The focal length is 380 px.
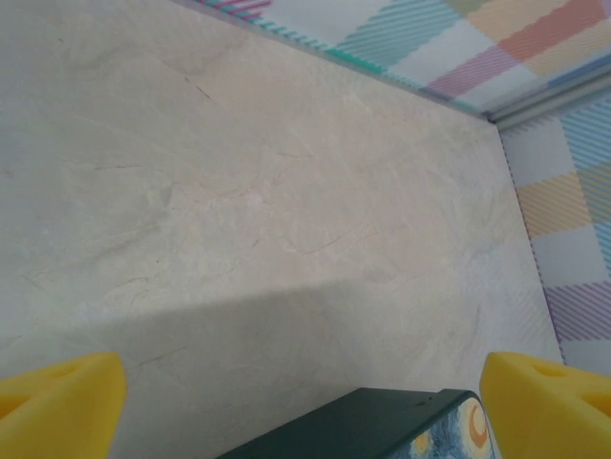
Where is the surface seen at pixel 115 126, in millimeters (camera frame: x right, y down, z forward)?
(-89, -50, 180)

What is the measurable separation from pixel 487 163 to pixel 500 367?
513 millimetres

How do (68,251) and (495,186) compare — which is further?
(495,186)

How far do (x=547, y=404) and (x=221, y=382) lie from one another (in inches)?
5.92

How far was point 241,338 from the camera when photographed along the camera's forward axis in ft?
0.653

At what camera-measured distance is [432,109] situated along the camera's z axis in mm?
445

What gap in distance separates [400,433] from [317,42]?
0.994 ft

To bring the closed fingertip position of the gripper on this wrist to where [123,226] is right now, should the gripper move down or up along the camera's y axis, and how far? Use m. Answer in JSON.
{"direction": "up", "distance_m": 0.037}

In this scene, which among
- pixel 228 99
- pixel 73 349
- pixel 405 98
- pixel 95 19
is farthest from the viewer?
pixel 405 98

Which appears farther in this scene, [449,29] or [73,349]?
[449,29]

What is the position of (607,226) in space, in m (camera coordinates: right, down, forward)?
(0.470, -0.007, 0.566)

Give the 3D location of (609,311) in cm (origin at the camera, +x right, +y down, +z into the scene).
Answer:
(47.6, 12.3, 57.0)

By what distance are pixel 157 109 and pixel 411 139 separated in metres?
0.272

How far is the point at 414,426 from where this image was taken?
0.163 meters

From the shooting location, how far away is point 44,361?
0.140 m

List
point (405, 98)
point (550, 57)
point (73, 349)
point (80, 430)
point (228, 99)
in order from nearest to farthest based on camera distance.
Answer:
point (80, 430)
point (73, 349)
point (228, 99)
point (405, 98)
point (550, 57)

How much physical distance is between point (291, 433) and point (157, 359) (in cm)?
7.8

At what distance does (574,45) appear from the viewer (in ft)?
1.505

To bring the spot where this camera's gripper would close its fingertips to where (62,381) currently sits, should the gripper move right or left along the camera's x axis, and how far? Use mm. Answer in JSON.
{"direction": "left", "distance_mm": 48}

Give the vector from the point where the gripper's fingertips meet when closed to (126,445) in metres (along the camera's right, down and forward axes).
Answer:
(-0.072, 0.052, 0.059)

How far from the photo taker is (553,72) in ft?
1.725

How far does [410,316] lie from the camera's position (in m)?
0.311

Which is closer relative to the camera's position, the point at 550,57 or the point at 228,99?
the point at 228,99

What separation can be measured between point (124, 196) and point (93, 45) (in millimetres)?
77

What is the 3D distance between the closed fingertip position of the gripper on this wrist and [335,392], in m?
0.159

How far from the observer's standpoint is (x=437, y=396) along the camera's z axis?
20.0 centimetres

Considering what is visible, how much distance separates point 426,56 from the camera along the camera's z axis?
39.6 cm
